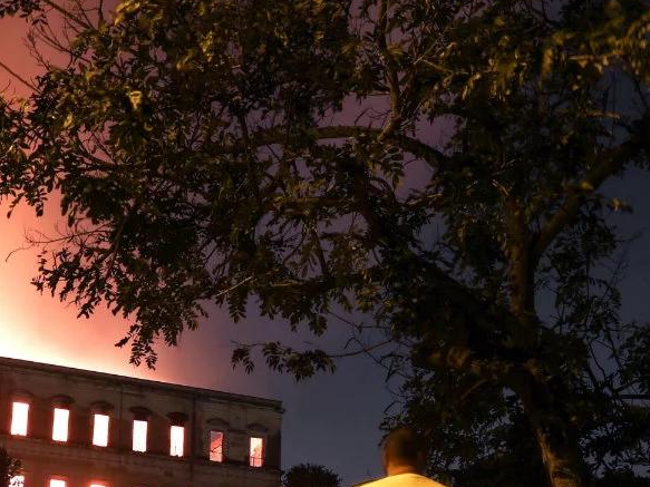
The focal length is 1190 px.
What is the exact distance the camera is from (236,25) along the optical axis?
13030mm

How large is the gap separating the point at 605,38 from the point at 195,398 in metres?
69.8

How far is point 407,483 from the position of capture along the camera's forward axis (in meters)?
6.40

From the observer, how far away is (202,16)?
1228 centimetres

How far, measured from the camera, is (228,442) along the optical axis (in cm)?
7737

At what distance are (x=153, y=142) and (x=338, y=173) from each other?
2137 millimetres

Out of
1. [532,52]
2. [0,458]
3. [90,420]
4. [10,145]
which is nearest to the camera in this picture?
[532,52]

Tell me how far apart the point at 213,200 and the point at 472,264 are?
341cm

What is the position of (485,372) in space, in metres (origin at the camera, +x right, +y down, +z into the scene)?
(1.74, 1.41, 13.00)

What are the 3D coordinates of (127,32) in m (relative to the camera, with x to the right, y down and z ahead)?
(-2.06, -2.20, 12.48)

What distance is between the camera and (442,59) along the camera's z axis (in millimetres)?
12060

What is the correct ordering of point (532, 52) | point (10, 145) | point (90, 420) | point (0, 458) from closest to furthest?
point (532, 52), point (10, 145), point (0, 458), point (90, 420)

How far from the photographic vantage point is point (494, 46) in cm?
1119

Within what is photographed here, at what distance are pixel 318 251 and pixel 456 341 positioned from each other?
1.81 metres

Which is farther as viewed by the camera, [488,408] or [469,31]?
[488,408]

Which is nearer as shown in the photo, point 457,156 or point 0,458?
point 457,156

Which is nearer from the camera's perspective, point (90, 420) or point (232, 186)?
point (232, 186)

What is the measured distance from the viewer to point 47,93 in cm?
1328

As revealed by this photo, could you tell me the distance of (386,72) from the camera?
13.3 m

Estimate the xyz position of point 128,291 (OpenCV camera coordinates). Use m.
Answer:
(-2.34, 0.57, 14.11)

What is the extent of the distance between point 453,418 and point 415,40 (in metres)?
4.57

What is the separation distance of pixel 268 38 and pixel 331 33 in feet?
2.38

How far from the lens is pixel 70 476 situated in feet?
234
